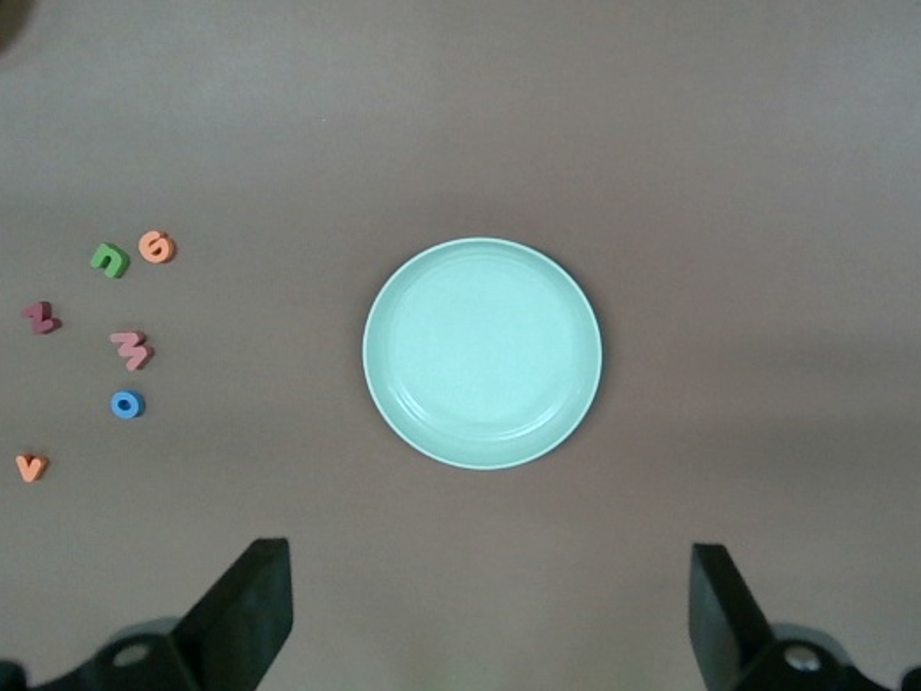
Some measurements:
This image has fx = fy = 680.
Input: Work out how far left or right the blue plate at pixel (479, 351) is from the claw. I need it in millimeters. Number only. Use signs: + is right.
Output: -38
Input: how far is the blue plate at pixel (479, 351) in front of gripper along the direction its pointing
I need it in millimeters. Number only.
Output: 420
